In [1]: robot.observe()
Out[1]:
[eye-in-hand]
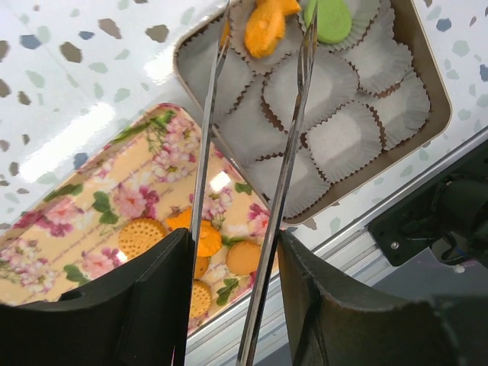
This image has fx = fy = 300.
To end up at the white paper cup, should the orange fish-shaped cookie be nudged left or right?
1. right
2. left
1. right
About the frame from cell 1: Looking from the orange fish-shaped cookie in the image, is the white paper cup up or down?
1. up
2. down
2. down
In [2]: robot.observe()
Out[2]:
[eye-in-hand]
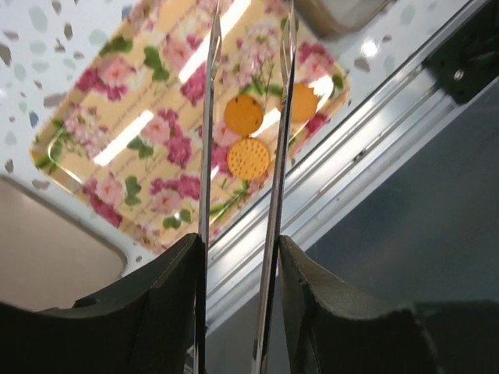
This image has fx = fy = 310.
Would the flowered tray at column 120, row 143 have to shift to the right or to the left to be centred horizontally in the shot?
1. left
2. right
2. right
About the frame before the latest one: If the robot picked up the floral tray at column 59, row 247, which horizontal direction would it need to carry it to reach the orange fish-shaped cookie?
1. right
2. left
1. right
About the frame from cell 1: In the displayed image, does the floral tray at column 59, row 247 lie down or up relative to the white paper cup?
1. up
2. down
2. down
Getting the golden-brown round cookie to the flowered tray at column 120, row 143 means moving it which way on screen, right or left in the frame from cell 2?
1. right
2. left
2. left
